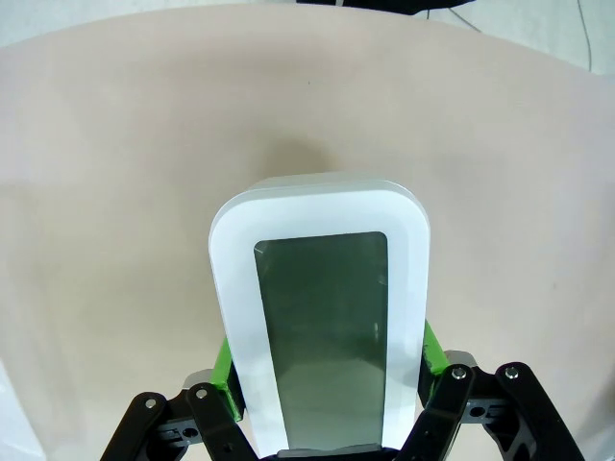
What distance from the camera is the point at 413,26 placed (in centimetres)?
17.2

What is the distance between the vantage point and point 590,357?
262mm

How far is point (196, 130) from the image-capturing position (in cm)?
18.5

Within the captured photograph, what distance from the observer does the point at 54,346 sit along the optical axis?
223 mm

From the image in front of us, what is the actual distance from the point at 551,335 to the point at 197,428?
0.30 metres

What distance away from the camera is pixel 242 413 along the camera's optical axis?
0.390ft

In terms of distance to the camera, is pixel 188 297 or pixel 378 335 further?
pixel 188 297

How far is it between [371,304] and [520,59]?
0.646 feet

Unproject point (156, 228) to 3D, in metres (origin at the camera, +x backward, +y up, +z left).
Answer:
(-0.201, 0.004, 0.093)

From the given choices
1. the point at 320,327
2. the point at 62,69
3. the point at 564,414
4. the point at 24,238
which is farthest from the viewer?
the point at 564,414

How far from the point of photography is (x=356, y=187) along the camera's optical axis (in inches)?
3.95

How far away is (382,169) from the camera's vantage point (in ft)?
0.65

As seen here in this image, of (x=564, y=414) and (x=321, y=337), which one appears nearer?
(x=321, y=337)

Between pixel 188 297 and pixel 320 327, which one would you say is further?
pixel 188 297

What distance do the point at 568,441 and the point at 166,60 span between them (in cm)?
24.2

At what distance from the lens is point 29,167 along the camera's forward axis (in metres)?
0.18

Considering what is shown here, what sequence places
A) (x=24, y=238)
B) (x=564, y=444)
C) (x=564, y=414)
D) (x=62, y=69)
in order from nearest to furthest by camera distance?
(x=564, y=444) → (x=62, y=69) → (x=24, y=238) → (x=564, y=414)

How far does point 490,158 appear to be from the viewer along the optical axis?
19.9 centimetres

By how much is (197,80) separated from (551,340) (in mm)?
343

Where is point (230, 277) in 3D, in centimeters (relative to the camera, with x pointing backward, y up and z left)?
(-10.8, -1.3, 2.4)

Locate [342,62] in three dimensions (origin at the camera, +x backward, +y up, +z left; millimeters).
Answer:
(-178, 96, -20)

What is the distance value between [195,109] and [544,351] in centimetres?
33.7

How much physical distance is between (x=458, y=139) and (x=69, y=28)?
260mm
